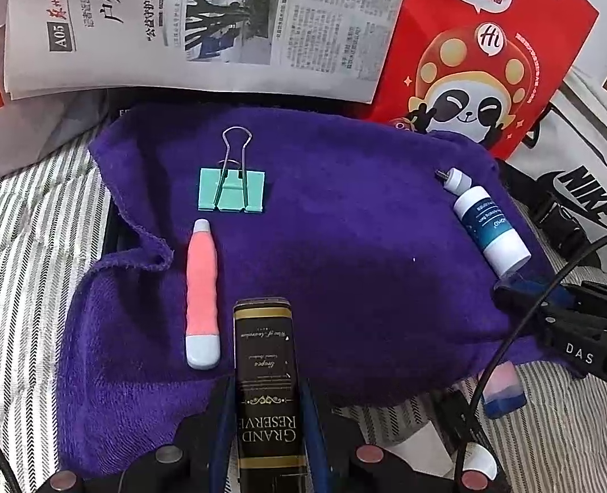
Prompt: What distance separates the spot at 221,312 from the camera in mm?
Response: The camera is 177 mm from the spot at 221,312.

Prompt: Tell me the distance between the camera and the spot at 219,216. Use mm.
Response: 217 mm, roughly.

Prompt: Give the depth of the spot at 145,301 relative to the camera. Use mm.
Response: The depth is 156 mm.

Prompt: Which of these two is further from the camera: the spot at 7,272, the spot at 318,433?
Response: The spot at 7,272 is further.

Prompt: Can you measure the spot at 221,312 to the spot at 318,433 in mm?
Response: It comes to 107 mm.

